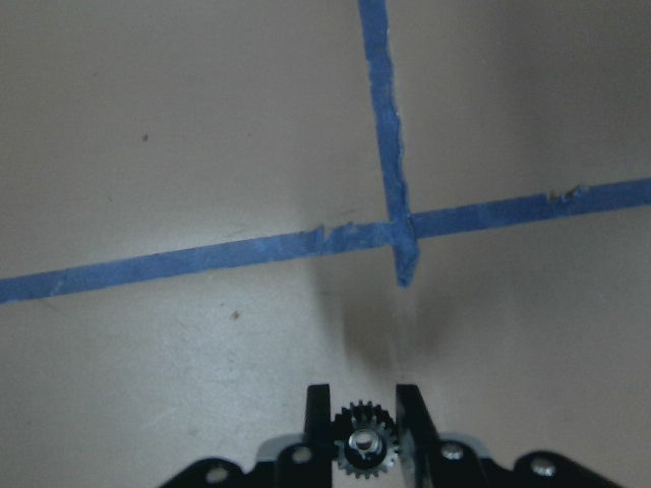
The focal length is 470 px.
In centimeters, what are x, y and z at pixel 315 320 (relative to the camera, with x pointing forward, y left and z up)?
(18.7, 0.5, -3.0)

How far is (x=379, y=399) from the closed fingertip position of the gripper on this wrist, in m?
0.03

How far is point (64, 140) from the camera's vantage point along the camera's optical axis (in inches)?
7.33

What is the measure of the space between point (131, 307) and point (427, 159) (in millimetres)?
131

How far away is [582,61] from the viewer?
174mm

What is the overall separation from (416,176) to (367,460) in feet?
0.33

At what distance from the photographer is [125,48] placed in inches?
7.16

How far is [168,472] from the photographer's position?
19.6cm

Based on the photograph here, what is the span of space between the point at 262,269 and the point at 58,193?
8.7cm

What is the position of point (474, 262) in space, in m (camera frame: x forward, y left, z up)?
(0.182, -0.057, -0.007)

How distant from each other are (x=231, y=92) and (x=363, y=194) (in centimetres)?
6.4

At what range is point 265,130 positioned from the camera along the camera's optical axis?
0.597 ft

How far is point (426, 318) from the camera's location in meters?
0.18

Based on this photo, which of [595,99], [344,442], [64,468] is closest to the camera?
[344,442]

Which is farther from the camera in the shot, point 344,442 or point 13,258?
point 13,258

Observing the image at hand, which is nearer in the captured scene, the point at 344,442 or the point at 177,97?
the point at 344,442

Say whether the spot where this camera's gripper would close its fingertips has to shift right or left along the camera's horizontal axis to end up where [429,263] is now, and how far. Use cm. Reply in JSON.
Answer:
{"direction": "right", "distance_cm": 2.8}

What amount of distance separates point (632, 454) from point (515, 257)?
3.64 inches

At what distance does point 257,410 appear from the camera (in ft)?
0.63

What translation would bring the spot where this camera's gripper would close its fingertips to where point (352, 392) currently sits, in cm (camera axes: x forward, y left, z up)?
(2.9, 0.2, -0.2)

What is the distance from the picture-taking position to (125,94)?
0.602 feet

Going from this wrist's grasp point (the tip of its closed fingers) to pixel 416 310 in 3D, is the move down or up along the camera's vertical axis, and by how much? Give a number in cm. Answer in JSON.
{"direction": "up", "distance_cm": 3.2}

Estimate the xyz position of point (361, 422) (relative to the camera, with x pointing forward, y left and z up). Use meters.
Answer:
(0.149, -0.011, -0.056)

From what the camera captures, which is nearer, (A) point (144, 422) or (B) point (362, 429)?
(B) point (362, 429)

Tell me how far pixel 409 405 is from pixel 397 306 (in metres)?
0.05

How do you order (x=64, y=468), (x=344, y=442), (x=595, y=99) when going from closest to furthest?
(x=344, y=442), (x=595, y=99), (x=64, y=468)

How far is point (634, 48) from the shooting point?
0.17 m
